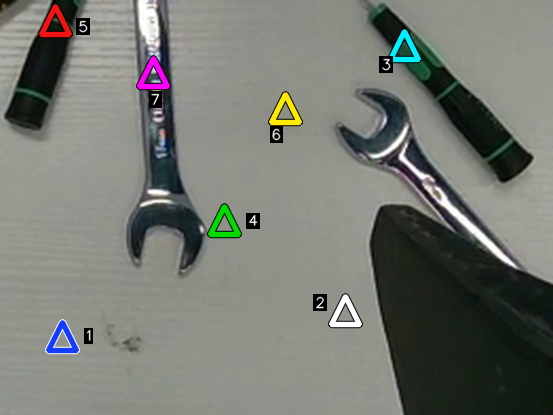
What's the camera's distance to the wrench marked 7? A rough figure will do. ~361 mm.
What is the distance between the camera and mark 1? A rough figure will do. ~350 mm.
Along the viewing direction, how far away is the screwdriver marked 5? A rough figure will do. ~346 mm.
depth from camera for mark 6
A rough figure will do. ~373 mm.
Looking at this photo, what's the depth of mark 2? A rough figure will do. ~372 mm.
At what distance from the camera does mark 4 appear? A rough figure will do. ~365 mm.
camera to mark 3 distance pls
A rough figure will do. ~376 mm.
